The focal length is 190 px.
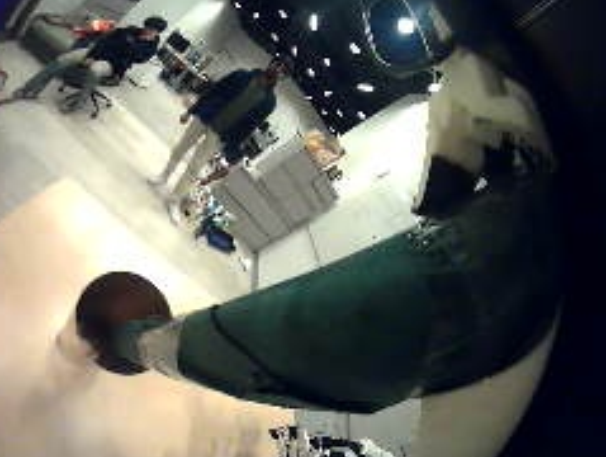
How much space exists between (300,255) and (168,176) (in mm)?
1493

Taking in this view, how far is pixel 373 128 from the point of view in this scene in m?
2.682

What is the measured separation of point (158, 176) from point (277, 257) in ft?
4.886

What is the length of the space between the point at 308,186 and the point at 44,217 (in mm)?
1993

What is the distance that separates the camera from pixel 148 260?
37.0cm

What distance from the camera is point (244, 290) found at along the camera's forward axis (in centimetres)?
176.9

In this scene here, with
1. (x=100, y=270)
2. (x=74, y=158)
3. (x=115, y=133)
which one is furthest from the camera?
(x=115, y=133)

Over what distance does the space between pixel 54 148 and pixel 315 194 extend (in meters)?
2.334

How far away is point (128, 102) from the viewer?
1.547 metres

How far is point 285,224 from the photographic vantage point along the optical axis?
2200 mm

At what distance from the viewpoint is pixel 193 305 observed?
17.60 inches

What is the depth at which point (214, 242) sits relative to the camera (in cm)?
163.4

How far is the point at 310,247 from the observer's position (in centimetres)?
192.8

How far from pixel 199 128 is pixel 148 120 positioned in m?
1.404

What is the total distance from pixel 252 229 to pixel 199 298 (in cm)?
170.2

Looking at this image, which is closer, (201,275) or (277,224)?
(201,275)

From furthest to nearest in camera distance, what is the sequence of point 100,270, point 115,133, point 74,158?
point 115,133
point 74,158
point 100,270

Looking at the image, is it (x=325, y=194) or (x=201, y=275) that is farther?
(x=325, y=194)

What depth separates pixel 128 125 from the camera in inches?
53.33

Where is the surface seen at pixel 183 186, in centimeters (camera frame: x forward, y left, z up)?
(139.7, 98.3, 39.3)

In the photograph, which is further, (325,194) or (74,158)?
(325,194)

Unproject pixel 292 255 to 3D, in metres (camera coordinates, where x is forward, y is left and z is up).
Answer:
(1.973, 0.095, -0.268)

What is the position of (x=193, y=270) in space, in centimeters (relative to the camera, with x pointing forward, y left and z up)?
(126.2, 81.1, -32.4)
